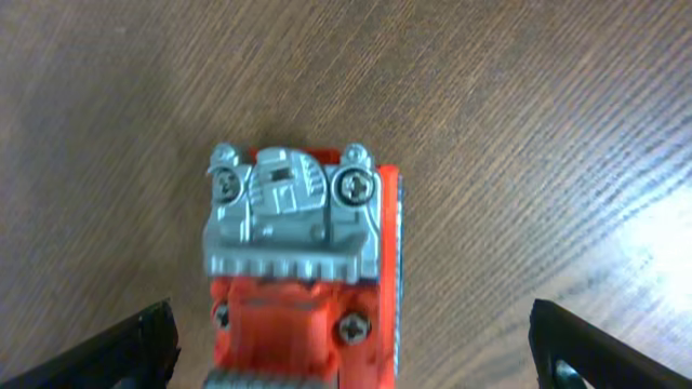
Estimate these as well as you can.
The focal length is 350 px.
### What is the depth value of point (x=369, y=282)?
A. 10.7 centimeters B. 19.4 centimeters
A

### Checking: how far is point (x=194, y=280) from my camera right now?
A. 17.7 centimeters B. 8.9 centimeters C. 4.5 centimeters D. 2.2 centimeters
A

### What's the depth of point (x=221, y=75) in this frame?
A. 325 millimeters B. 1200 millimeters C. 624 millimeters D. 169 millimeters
D

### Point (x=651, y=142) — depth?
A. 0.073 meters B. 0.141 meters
B

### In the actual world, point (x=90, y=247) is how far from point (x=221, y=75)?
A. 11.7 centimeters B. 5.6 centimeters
A

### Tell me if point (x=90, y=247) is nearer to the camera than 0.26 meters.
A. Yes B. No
A

